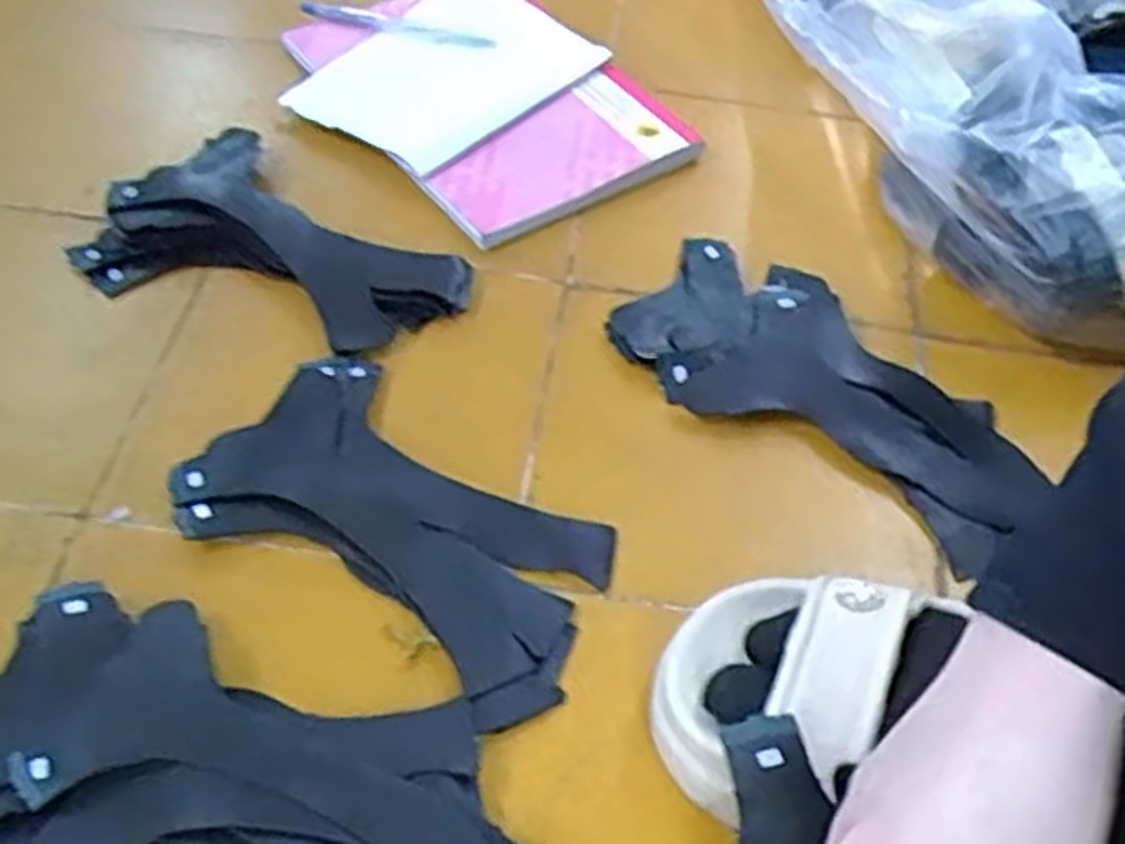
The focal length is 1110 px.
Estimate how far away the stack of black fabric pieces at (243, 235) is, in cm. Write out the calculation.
Edge pixels: (106, 196), (472, 287)
Actual span: about 21.2 cm
Span in pixels = sqrt((472 - 106)^2 + (287 - 196)^2) = 377 px
Depth = focal length * actual span / span in pixels = 1110 * 21.2 / 377 = 62.4 cm
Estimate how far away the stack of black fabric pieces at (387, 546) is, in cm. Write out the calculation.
Edge pixels: (192, 457), (560, 698)
Actual span: about 20.7 cm
Span in pixels = sqrt((560 - 192)^2 + (698 - 457)^2) = 440 px
Depth = focal length * actual span / span in pixels = 1110 * 20.7 / 440 = 52.2 cm
